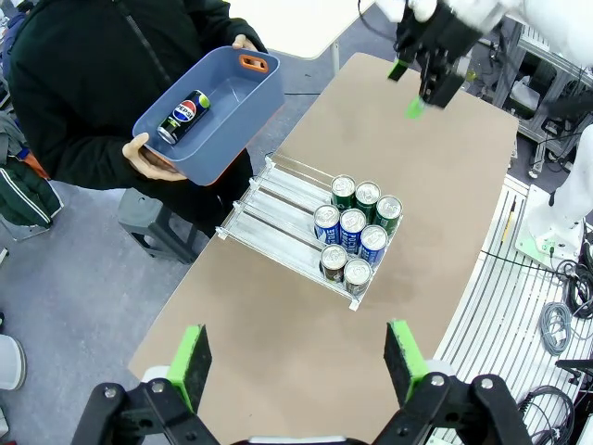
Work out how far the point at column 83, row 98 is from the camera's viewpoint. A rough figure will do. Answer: 54 cm
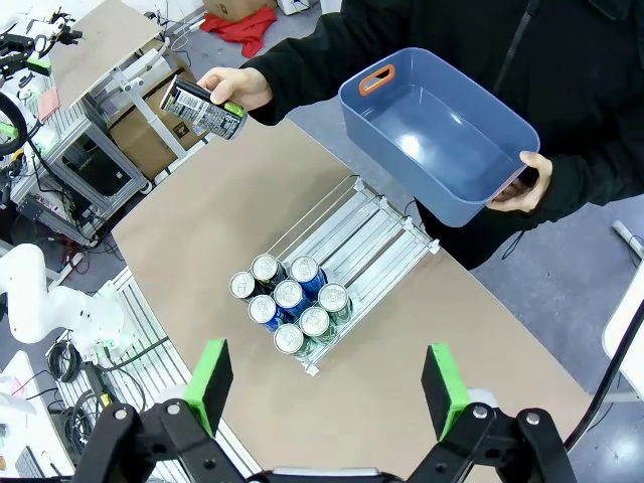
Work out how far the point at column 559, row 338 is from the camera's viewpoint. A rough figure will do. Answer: 144 cm
